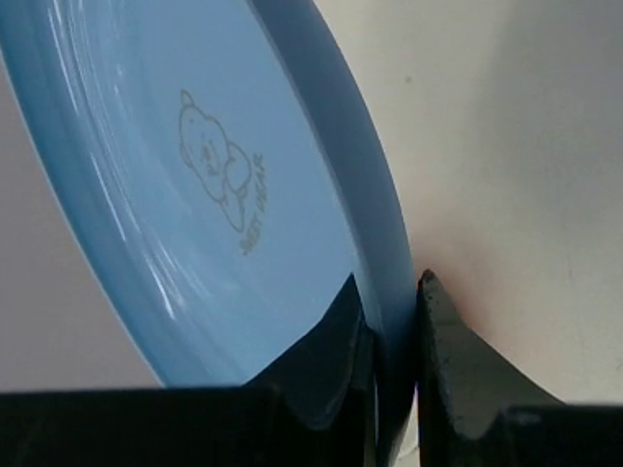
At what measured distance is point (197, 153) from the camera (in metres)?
0.192

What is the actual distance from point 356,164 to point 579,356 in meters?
0.269

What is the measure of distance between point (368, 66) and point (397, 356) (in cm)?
35.7

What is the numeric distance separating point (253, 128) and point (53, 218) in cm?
51.1

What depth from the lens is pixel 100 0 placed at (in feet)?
0.617

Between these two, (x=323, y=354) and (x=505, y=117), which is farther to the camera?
(x=505, y=117)

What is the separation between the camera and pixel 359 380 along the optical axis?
3.46 inches

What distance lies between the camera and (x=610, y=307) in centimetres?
30.2

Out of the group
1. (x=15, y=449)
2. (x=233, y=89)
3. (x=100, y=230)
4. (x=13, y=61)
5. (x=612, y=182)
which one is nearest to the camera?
(x=15, y=449)

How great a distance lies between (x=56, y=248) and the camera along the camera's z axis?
0.648 metres

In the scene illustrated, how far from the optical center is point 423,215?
0.417m

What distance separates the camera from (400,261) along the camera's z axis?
11.3cm

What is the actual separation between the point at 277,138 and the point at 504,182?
226mm

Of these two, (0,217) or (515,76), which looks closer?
(515,76)

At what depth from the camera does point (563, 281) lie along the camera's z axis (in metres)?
0.325

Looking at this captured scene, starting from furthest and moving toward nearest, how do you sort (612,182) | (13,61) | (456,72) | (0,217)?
(0,217)
(456,72)
(612,182)
(13,61)

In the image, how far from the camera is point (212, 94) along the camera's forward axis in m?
0.170

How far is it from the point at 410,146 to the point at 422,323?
0.315 m

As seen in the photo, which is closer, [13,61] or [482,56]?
[13,61]

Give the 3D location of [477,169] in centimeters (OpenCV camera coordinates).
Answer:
(9.7, -3.7, 36.6)

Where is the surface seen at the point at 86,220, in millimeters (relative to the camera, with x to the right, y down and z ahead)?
(-81, -5, 247)

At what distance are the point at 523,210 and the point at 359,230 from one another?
26.1 centimetres

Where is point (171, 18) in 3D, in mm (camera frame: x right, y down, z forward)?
(-35, -55, 166)
